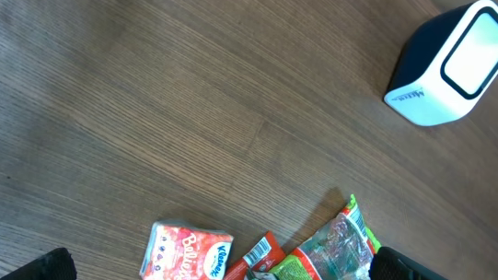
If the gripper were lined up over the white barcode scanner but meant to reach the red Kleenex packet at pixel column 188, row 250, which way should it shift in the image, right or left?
Left.
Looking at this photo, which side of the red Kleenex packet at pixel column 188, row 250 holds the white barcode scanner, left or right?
Right.
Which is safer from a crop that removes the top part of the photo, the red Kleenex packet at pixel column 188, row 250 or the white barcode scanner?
The red Kleenex packet.
